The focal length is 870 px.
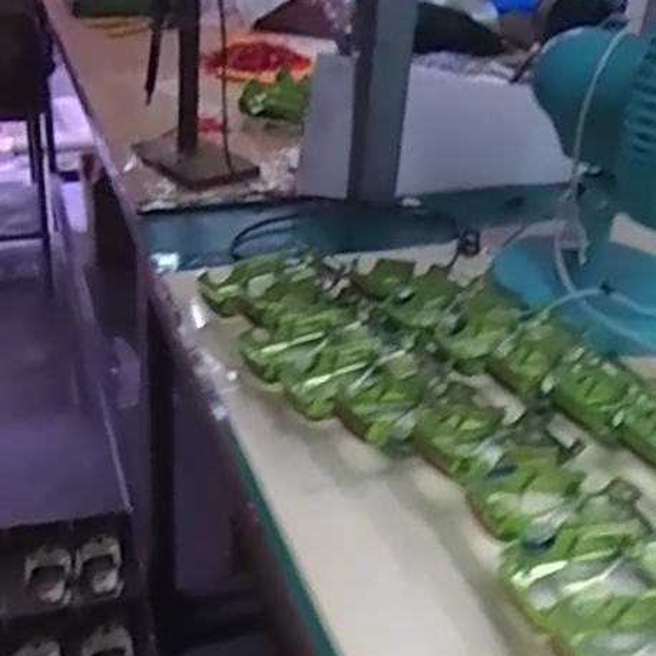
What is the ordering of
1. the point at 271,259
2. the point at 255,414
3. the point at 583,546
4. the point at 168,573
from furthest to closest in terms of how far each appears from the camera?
the point at 168,573 → the point at 271,259 → the point at 255,414 → the point at 583,546

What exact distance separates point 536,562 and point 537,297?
1.112ft

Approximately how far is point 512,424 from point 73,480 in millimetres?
1294

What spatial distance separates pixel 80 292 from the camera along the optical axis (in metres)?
2.502

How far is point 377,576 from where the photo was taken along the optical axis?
20.41 inches

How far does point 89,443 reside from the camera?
1788 millimetres

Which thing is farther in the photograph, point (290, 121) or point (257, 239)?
point (290, 121)

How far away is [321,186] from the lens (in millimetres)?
966

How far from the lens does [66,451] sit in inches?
69.89

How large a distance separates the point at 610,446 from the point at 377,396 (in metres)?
0.160

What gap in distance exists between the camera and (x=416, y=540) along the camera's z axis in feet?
1.757

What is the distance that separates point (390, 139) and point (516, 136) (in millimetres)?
286

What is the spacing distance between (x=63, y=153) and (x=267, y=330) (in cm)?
235.7

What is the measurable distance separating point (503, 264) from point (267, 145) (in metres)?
0.425

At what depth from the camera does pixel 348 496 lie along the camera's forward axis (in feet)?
1.859

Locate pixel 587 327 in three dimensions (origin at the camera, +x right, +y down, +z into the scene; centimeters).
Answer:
(21.4, -0.1, 72.6)

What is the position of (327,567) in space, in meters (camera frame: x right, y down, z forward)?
(-0.001, 0.143, 0.529)

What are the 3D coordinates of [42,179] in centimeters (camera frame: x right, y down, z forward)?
(-76.0, -39.4, 229.5)

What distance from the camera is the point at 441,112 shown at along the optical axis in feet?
3.782

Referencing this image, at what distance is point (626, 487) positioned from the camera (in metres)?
0.573

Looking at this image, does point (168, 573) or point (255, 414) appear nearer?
point (255, 414)

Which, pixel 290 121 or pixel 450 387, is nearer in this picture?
pixel 450 387

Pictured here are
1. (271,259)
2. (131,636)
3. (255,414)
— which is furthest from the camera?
(131,636)
